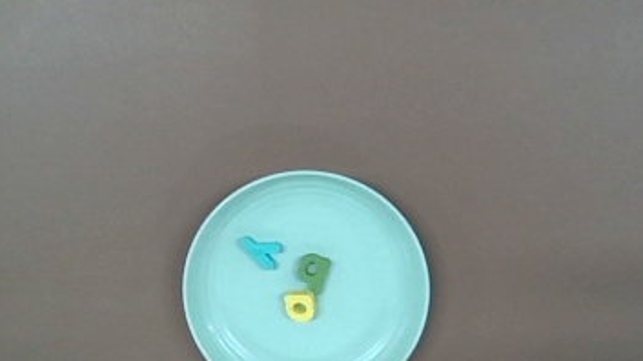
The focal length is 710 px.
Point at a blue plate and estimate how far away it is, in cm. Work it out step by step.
Location: (319, 347)
Endpoints: (183, 290), (428, 290)
Span in the image = 428 − 183 = 245 px
Actual span ≈ 19.8 cm
Depth = focal length × actual span / span in the image = 710 × 19.8 / 245 = 57.4 cm
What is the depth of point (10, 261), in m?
0.596
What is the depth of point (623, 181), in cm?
56.4
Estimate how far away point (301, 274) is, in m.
0.582
